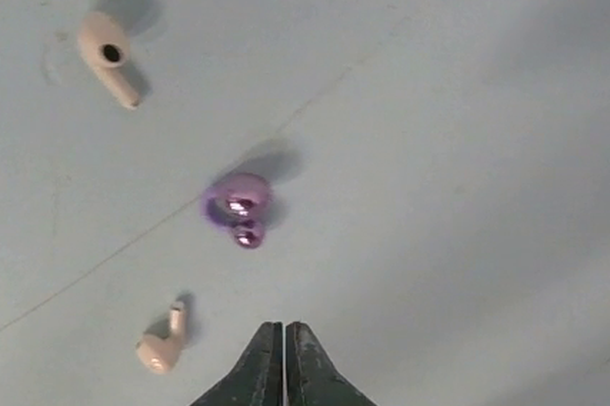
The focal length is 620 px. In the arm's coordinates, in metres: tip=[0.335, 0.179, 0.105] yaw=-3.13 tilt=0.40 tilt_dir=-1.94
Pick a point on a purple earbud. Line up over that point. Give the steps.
Purple earbud: at (237, 197)
Spot straight below the gripper: (249, 196)
Gap right in the image ≈ -0.005 m
Gap up in the image ≈ -0.001 m
Image right, in the arm's axes = (cos(yaw), sin(yaw)) = (cos(-3.13), sin(-3.13)) = (-1.000, -0.012)
Image up, in the arm's axes = (-sin(yaw), cos(yaw)) = (0.012, -1.000)
Move = gap right × image right + gap up × image up = -0.005 × (-1.000, -0.012) + (-0.001) × (0.012, -1.000) = (0.005, 0.001) m
Goal = tip + move = (0.335, 0.179) + (0.005, 0.001) = (0.340, 0.180) m
Distance to move = √(0.005² + 0.001²) = 0.005 m
Lined up before the move (within 0.02 m)? 0.005 < 0.02, so yes
